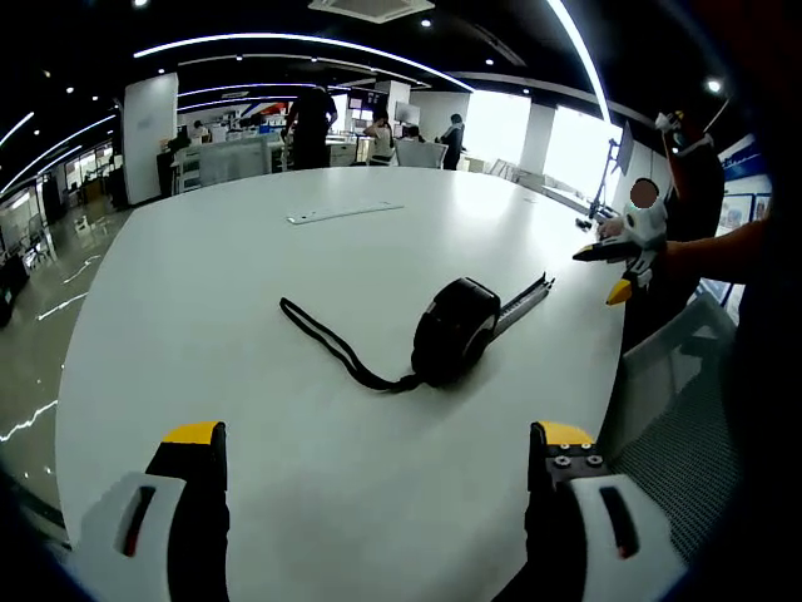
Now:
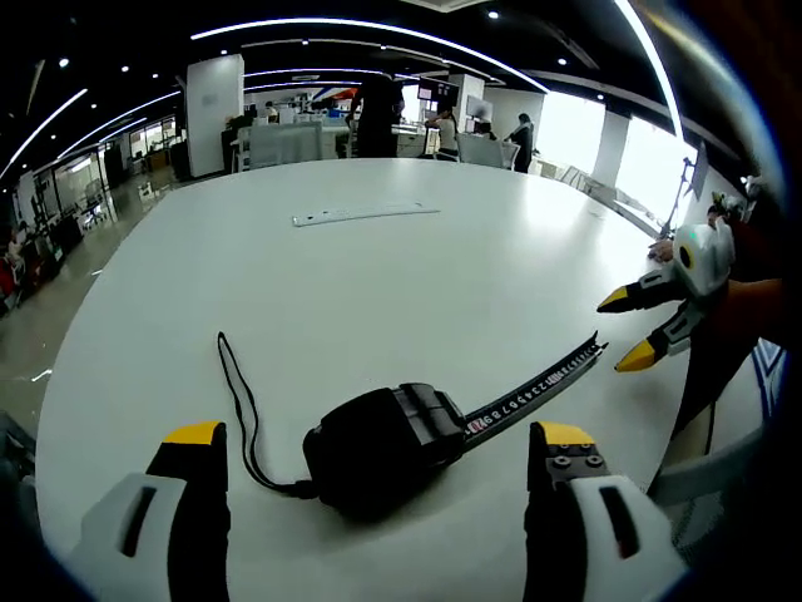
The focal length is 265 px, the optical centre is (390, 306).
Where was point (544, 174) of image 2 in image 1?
[472, 170]
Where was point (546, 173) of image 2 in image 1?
[474, 168]
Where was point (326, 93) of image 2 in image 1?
[253, 109]
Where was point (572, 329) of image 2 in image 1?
[527, 276]
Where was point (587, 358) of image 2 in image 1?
[540, 290]
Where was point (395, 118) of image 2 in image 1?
[327, 129]
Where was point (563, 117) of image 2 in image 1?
[489, 113]
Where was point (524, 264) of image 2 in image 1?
[481, 239]
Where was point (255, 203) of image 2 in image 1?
[242, 210]
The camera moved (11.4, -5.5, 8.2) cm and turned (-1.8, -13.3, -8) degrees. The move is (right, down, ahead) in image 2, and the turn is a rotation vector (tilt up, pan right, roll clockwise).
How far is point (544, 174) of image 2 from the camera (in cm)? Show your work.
Same point in image 1: (472, 170)
Lens distortion: too large to triangulate
Depth ≈ 402.8 cm
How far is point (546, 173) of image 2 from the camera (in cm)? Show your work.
Same point in image 1: (474, 168)
Lens distortion: too large to triangulate
Depth ≈ 398.3 cm
